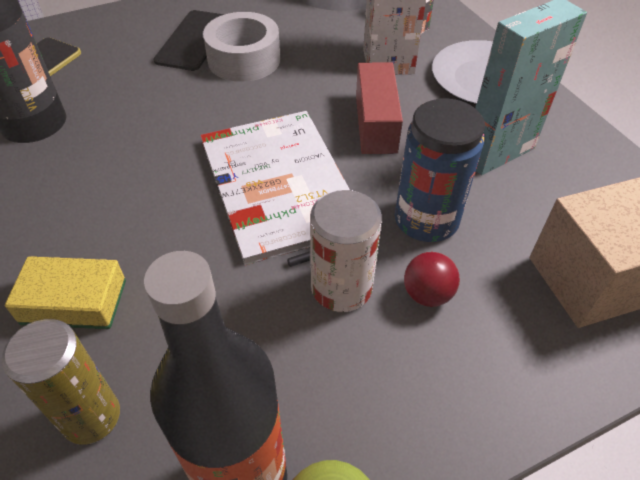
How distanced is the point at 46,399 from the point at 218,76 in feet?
1.852

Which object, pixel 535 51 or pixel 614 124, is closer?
pixel 535 51

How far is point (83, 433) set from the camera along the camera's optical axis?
49.3 cm

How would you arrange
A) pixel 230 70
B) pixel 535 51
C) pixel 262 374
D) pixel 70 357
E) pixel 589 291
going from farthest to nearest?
pixel 230 70, pixel 535 51, pixel 589 291, pixel 70 357, pixel 262 374

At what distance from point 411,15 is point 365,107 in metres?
0.169

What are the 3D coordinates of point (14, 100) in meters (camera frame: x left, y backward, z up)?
(0.380, -0.717, 0.174)

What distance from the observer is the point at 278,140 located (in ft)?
2.467

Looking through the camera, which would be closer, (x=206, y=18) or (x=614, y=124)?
(x=206, y=18)

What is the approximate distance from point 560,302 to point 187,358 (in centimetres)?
45.2

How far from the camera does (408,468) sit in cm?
50.4

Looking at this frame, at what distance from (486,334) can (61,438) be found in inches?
16.40

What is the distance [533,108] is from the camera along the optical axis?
68.8cm

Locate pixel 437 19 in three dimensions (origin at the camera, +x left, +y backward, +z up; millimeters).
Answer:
(-197, -965, 369)

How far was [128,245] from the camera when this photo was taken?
2.162 feet

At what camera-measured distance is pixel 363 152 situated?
2.469 ft

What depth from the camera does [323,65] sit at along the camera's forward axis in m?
0.881

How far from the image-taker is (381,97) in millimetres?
741
